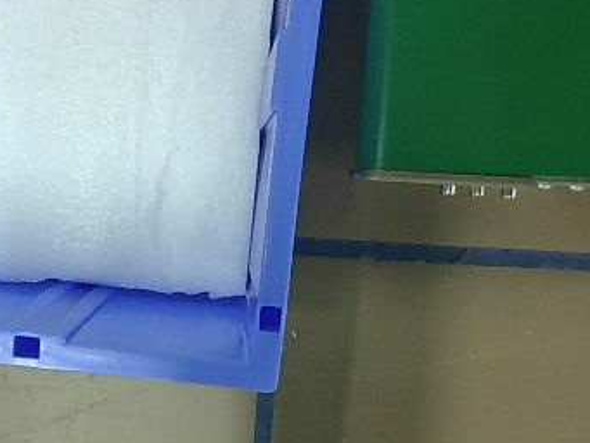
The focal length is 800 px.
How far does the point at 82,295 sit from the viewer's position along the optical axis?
1.307 ft

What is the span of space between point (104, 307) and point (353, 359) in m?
0.151

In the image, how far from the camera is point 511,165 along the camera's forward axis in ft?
1.259

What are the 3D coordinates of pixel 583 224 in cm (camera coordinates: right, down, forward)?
(15.8, 0.2, 46.4)

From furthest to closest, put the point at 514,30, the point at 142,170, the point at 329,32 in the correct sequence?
1. the point at 329,32
2. the point at 142,170
3. the point at 514,30

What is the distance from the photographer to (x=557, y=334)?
1.532ft

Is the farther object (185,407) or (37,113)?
(185,407)

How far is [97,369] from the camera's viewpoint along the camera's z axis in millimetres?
307

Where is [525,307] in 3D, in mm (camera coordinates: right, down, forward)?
(128, 49, 464)

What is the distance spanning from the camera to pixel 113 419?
44.8 cm

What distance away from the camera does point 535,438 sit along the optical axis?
470 millimetres

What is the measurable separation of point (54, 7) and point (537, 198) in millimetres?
276

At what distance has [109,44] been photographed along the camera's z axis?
0.403 m

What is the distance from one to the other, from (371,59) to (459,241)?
0.127 meters

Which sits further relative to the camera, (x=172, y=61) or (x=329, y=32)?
(x=329, y=32)

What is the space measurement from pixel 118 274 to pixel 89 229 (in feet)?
0.091

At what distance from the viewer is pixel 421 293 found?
45.9 centimetres

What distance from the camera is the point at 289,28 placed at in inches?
12.12

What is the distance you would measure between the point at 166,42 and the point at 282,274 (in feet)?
0.513

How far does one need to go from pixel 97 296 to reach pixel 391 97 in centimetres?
17.2

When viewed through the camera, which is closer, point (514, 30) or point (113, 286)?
point (514, 30)

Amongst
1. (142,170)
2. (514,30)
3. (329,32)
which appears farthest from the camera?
(329,32)

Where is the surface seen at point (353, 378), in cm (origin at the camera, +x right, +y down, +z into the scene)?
(3.4, 8.9, 45.8)
